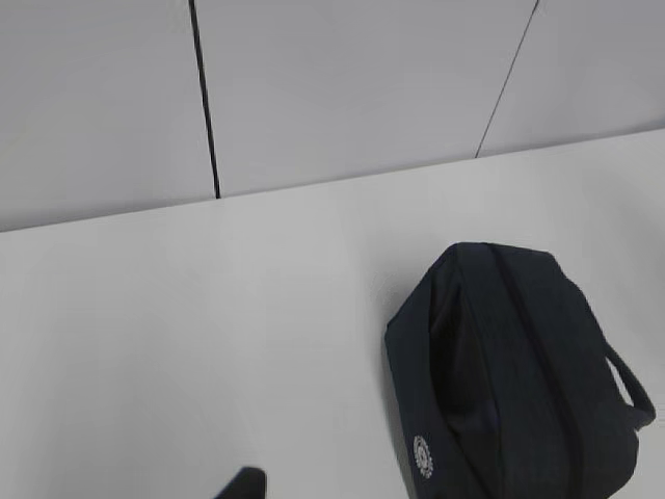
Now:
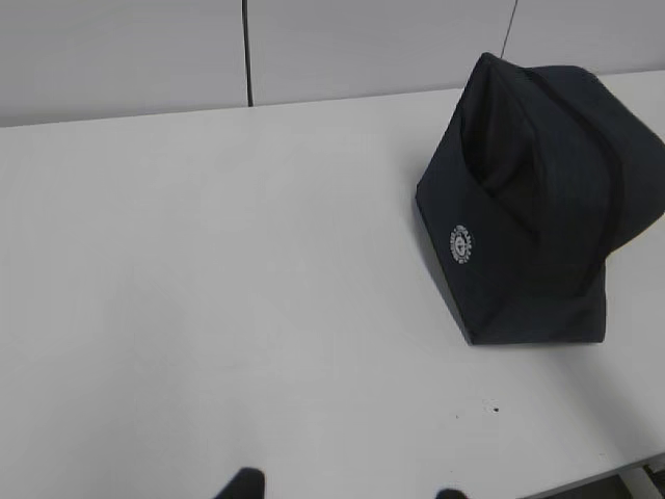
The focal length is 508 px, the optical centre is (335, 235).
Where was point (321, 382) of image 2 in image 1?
out of view
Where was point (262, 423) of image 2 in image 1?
out of view
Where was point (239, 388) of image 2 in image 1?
out of view
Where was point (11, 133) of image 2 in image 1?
out of view
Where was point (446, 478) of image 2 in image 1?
out of view
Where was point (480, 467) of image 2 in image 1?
out of view
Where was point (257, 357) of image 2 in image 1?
out of view
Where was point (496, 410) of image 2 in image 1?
out of view
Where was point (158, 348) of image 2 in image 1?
out of view
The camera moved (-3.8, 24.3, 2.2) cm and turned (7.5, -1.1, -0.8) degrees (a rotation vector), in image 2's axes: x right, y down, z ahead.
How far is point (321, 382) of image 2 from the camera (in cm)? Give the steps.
Match in image 1: out of view, so can't triangulate
Depth by eye ~ 40.5 cm
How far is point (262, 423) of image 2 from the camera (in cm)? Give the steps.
Match in image 1: out of view, so can't triangulate
Depth by eye ~ 38.3 cm
